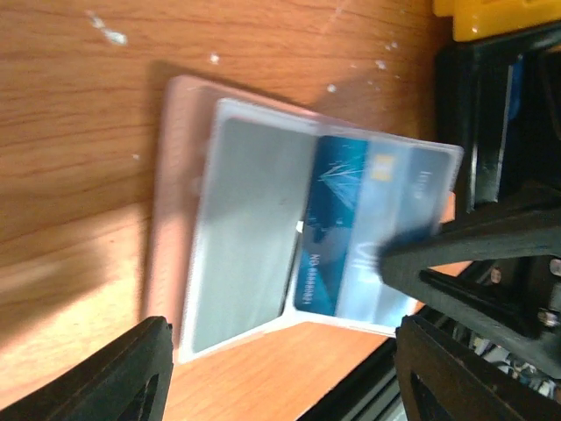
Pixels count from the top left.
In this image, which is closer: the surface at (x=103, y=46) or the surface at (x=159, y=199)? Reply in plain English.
The surface at (x=103, y=46), it seems.

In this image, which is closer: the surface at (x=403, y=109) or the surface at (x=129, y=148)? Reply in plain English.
The surface at (x=129, y=148), it seems.

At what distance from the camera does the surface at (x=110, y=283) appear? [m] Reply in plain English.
0.110 metres or so.

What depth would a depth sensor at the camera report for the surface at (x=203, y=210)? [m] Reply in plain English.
Approximately 0.116 metres.

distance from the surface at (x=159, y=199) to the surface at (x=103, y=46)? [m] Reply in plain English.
~0.047 metres

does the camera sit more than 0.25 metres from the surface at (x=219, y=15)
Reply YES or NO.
NO

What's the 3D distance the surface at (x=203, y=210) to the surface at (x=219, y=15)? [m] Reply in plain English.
roughly 0.065 metres

